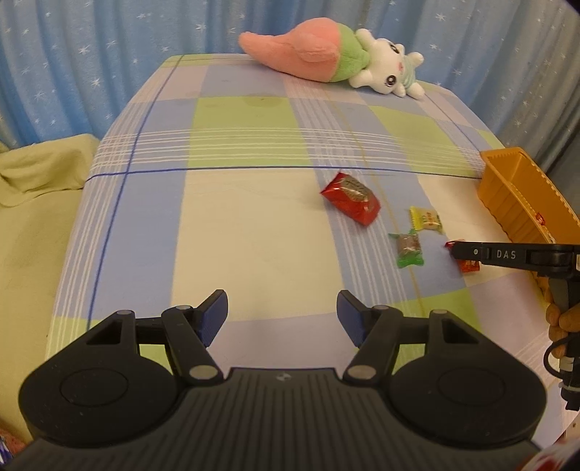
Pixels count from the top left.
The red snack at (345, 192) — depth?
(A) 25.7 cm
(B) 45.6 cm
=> A
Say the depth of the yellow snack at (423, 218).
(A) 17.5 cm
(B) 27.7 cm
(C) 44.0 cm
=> B
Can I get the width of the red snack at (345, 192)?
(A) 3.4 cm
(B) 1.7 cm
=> A
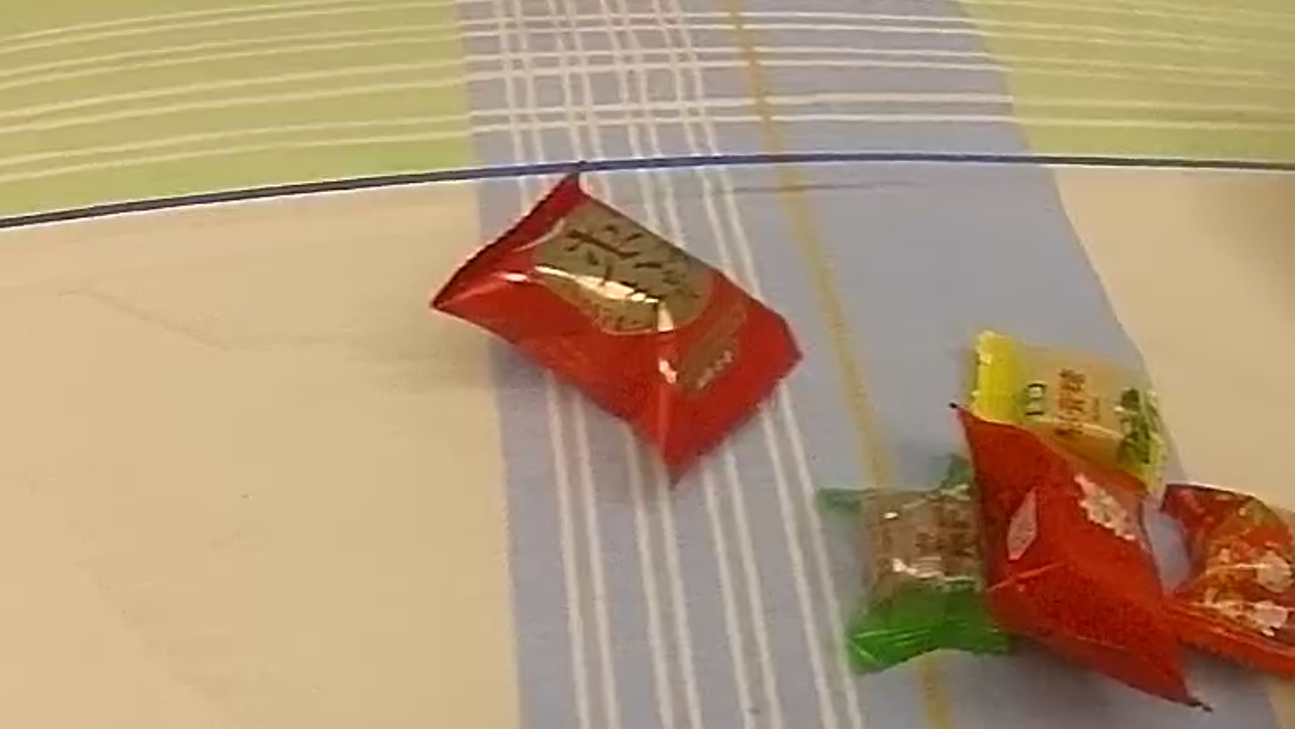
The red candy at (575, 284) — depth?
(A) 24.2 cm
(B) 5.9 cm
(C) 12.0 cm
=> A
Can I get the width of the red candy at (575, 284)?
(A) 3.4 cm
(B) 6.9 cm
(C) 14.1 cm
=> A
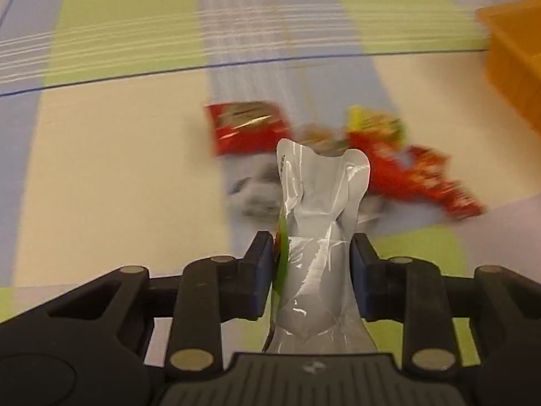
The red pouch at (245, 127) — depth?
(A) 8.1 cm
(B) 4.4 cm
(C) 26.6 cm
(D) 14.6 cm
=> C
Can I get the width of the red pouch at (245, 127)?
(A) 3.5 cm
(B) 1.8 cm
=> A
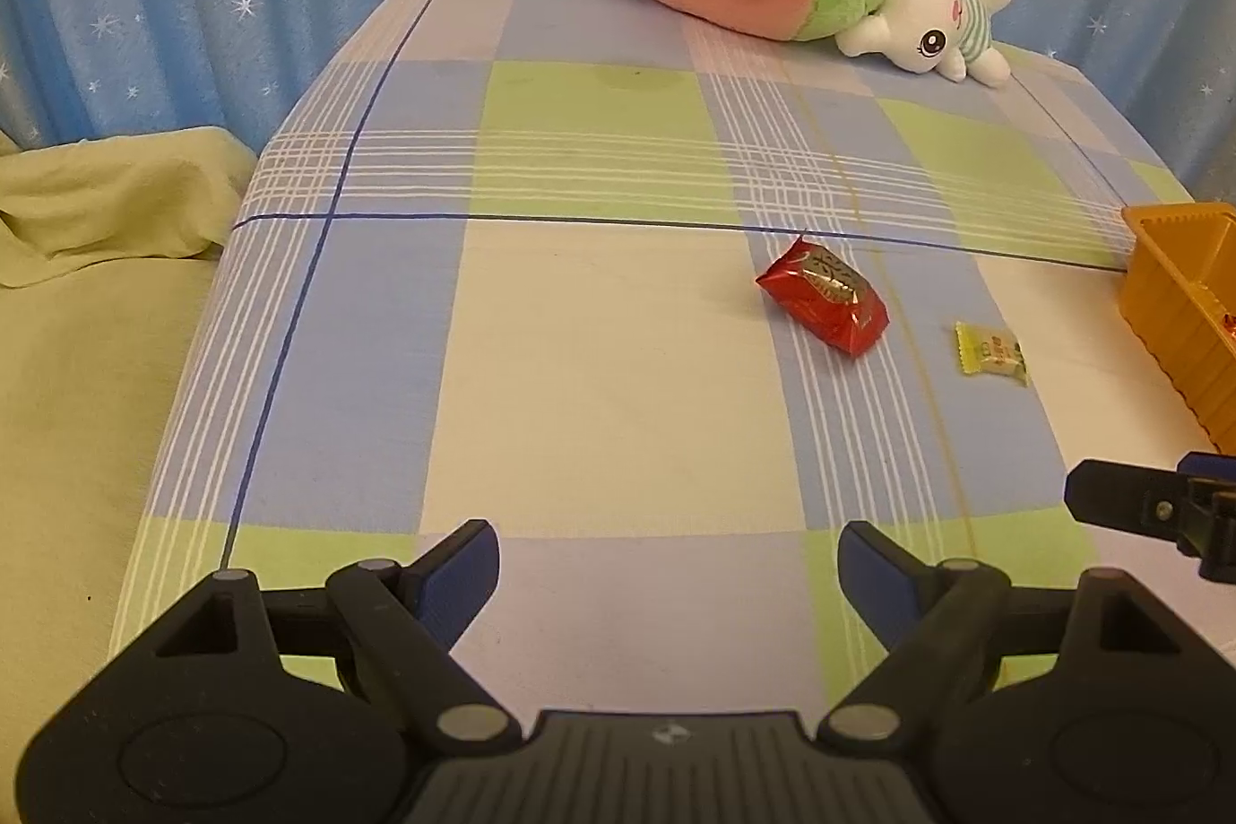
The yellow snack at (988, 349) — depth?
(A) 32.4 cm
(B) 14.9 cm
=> A
